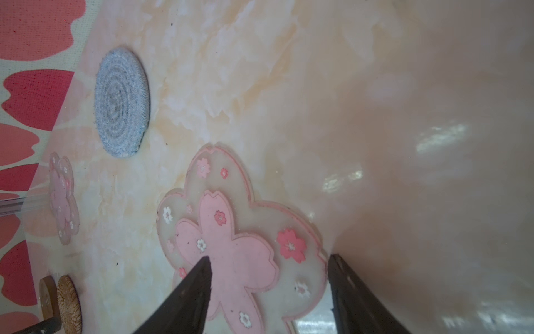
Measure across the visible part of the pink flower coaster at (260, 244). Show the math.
True span ≈ 13.8 cm
Edges: (166, 194), (300, 317)
Span in the image = sqrt((300 - 166)^2 + (317 - 194)^2) = 182 px
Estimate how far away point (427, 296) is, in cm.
7.9
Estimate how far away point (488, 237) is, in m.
0.068
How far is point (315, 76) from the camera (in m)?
0.096
